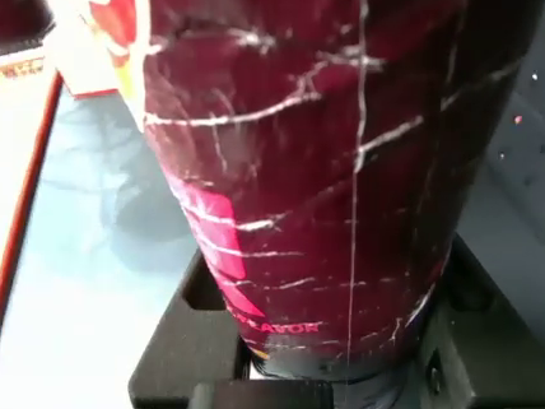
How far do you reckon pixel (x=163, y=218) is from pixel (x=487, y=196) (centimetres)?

19.4 cm.

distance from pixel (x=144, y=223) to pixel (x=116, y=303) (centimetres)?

5.2 cm.

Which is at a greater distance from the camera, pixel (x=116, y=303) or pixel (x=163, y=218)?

Pixel (x=163, y=218).

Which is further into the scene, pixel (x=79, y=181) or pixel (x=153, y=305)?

Pixel (x=79, y=181).

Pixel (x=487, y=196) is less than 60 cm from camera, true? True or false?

True.

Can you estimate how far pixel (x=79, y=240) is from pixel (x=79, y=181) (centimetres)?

5.1 cm.

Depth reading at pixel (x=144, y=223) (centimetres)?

25.2 cm.

